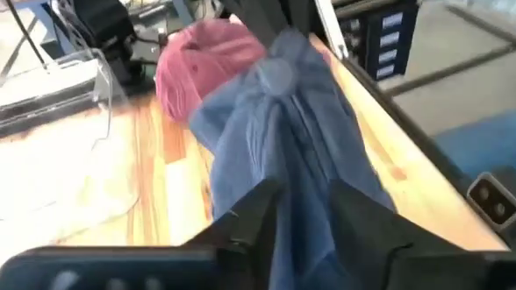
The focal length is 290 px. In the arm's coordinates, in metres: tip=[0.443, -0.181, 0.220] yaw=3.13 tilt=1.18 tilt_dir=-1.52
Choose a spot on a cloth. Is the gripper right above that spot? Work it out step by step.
Cloth: pixel (275, 125)
Going straight down, the gripper lands at: (309, 191)
Gap right in the image: about -0.010 m
Gap up in the image: about 0.019 m
Image right, in the arm's axes = (cos(yaw), sin(yaw)) = (cos(3.13), sin(3.13)) = (-1.000, 0.012)
Image up, in the arm's axes = (-sin(yaw), cos(yaw)) = (-0.012, -1.000)
Move = gap right * image right + gap up * image up = -0.010 * (-1.000, 0.012) + 0.019 * (-0.012, -1.000) = (0.010, -0.019) m
Target = tip + move = (0.443, -0.181) + (0.010, -0.019) = (0.453, -0.200) m
Length of the move = sqrt(0.010^2 + (-0.019)^2) = 0.021 m
Lined up (within 0.02 m)? 0.021 >= 0.02, so no
